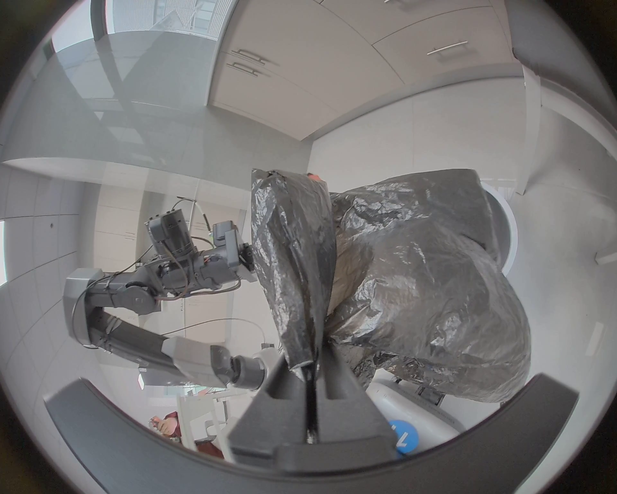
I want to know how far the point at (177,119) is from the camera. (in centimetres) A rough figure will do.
Around 63 cm.
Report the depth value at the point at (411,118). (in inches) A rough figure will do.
The point at (411,118) sits about 21 in away.
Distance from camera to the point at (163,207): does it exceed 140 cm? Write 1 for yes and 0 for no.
1
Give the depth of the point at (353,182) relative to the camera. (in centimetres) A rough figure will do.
Estimated at 79 cm.
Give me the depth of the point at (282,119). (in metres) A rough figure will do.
The camera is 0.85 m from the point at (282,119).
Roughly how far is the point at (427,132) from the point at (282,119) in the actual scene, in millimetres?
roughly 792 mm
